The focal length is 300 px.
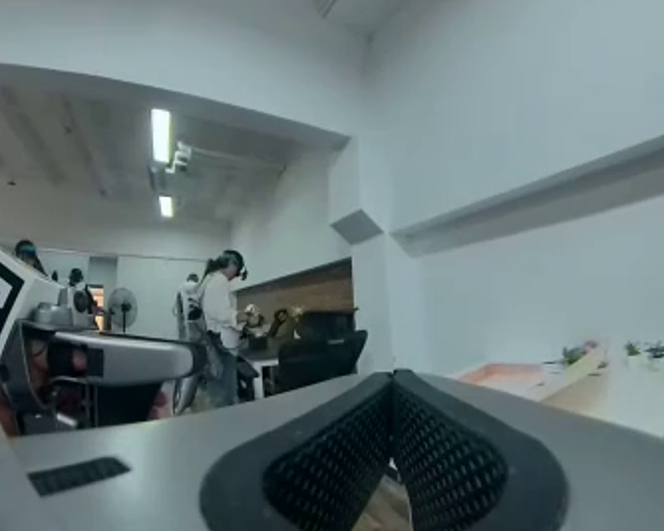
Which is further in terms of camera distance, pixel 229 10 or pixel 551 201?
pixel 229 10

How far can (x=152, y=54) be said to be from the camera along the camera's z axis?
52.73 inches

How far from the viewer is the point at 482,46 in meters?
1.117

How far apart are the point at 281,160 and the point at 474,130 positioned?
320.1cm

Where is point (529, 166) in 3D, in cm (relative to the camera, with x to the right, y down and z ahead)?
(76.2, -37.8, 96.2)

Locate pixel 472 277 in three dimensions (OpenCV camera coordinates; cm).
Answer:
(70.1, 7.3, 141.2)

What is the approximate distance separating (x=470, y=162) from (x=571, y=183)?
1.529ft

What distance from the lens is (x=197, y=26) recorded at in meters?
1.451

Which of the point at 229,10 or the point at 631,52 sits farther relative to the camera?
the point at 229,10

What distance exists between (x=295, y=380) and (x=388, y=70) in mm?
2057

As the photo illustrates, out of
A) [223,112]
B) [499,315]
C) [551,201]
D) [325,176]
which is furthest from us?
[325,176]

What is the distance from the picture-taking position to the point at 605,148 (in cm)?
69.3

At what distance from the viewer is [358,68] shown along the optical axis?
1956 millimetres

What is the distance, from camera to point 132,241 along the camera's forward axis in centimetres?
600.2

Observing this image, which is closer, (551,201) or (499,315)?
(551,201)

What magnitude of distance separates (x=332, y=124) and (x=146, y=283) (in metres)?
5.925

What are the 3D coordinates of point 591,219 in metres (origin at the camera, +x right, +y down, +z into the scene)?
(0.976, -0.150, 0.870)

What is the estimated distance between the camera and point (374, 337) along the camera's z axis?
182.6 centimetres

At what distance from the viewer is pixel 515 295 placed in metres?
1.182

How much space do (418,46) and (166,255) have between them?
635.3 cm

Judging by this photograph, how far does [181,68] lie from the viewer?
1.414 m

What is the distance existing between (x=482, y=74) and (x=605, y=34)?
0.596m

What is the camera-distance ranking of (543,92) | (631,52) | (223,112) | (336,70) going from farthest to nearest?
(336,70) > (223,112) > (543,92) > (631,52)
